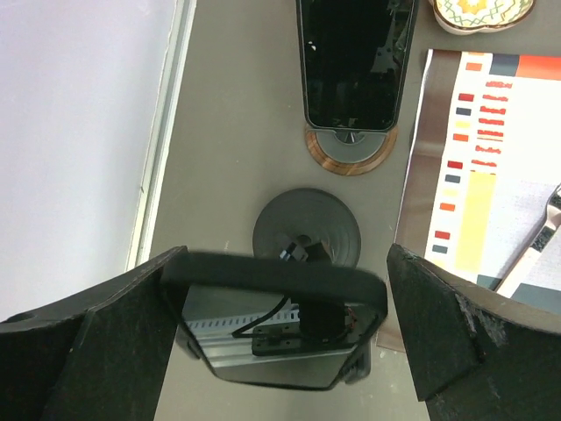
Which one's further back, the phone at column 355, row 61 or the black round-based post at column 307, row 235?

black round-based post

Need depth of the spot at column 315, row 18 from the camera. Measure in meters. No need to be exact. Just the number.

0.22

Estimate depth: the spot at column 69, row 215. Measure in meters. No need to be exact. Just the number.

0.33

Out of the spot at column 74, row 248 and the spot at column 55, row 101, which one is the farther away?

spot at column 74, row 248

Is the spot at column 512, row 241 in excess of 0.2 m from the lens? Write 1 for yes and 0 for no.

1

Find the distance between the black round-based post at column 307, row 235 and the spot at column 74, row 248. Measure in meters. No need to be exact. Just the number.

0.24

